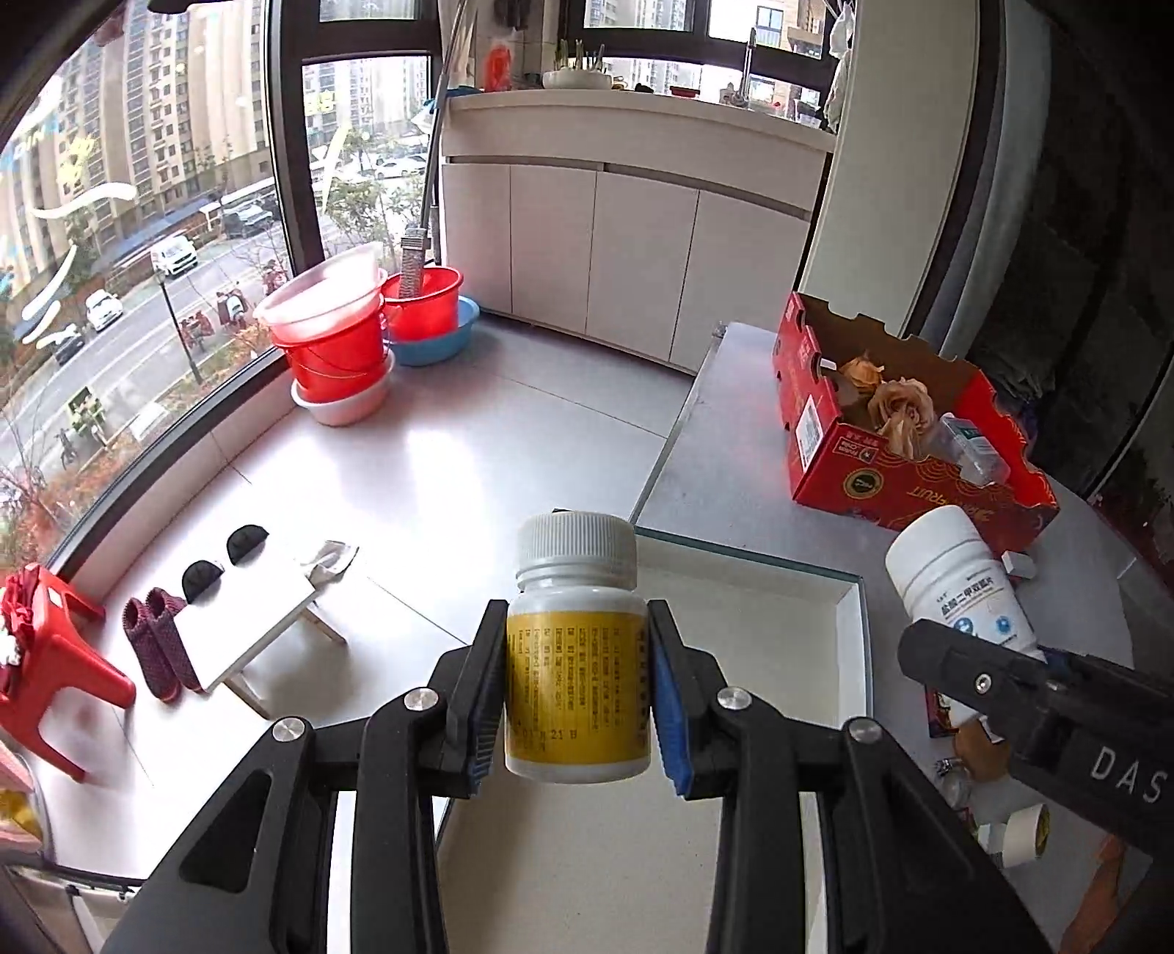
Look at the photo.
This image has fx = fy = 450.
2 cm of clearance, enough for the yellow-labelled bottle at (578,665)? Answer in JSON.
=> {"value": false}
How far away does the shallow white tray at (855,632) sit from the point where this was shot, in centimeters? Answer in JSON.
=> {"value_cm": 22.6}
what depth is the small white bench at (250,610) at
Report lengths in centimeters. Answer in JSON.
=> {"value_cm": 59.0}
